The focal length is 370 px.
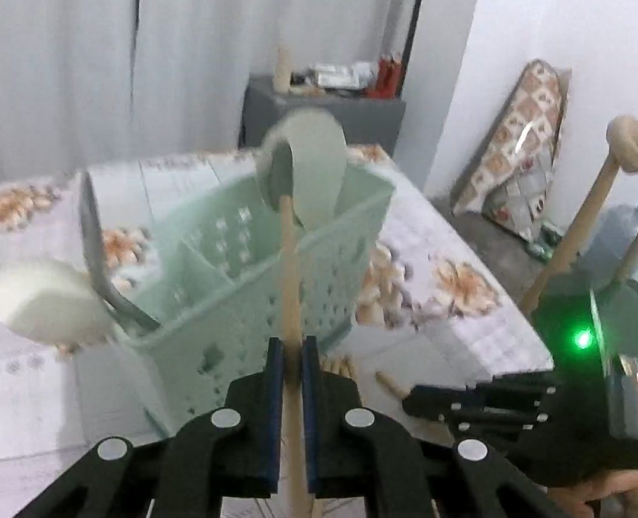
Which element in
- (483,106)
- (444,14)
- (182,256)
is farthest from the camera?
(483,106)

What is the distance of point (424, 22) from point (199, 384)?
1.534 meters

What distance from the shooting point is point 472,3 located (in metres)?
0.990

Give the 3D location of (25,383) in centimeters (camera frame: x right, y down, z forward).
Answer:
(-23.4, 10.2, 20.9)

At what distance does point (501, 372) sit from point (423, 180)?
1.274 metres

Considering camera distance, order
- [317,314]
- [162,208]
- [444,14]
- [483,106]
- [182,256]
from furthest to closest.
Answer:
1. [483,106]
2. [444,14]
3. [162,208]
4. [317,314]
5. [182,256]

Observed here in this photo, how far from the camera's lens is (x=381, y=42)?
1417mm

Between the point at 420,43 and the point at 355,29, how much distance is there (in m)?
0.280

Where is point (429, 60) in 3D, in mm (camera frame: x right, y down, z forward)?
(456, -792, 1252)

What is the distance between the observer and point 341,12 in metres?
1.219

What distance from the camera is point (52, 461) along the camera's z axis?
0.173m

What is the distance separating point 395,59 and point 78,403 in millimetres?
1352

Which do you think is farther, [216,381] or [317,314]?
[317,314]

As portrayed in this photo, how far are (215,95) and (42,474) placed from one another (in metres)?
1.233

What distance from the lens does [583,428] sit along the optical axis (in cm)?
14.1

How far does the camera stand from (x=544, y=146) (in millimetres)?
1294

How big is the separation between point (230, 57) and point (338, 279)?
1146 millimetres

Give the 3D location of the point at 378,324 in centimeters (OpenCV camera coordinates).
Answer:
(5.5, 6.0, 33.2)

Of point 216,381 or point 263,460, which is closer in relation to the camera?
point 263,460

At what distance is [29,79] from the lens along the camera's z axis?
2.438ft

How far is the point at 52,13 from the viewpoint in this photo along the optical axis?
0.656m

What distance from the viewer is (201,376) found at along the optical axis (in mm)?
157

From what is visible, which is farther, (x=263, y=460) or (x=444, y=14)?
(x=444, y=14)
